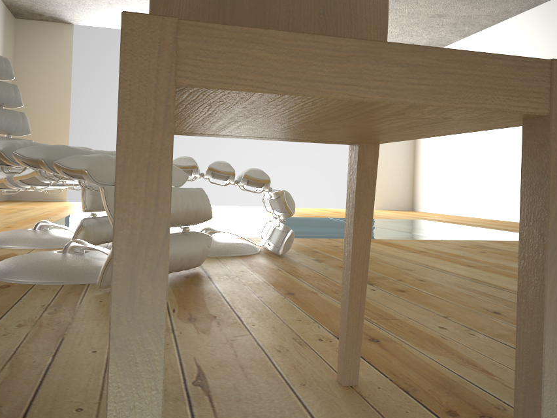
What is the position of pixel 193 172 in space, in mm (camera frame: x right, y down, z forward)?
(-372, -159, 2542)

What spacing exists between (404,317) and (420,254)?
151 cm

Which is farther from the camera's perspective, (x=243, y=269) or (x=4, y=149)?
(x=243, y=269)

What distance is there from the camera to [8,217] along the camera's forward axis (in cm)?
453

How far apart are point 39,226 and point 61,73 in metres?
5.76

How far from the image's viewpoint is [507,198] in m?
6.86

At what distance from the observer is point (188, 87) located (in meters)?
0.43

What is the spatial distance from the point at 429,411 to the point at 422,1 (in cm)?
626

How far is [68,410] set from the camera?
32.1 inches

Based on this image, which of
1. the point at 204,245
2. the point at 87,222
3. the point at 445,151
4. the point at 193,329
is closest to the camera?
the point at 193,329

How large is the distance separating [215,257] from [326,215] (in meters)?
4.33

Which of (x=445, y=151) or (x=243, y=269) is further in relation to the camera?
(x=445, y=151)

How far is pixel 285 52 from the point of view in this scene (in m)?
0.44

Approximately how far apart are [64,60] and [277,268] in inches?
268

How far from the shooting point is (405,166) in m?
9.19

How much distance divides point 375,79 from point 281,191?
2.10m

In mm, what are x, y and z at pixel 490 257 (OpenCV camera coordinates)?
(1067, 241, 2898)

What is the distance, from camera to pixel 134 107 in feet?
1.36

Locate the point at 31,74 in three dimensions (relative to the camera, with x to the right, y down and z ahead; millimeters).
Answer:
(-3343, -1829, 7851)

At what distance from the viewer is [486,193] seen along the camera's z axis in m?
7.26

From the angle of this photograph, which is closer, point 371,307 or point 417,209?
point 371,307

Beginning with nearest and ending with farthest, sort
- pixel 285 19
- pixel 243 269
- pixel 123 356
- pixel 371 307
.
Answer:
pixel 123 356, pixel 285 19, pixel 371 307, pixel 243 269

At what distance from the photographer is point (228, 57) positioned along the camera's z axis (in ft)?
1.41
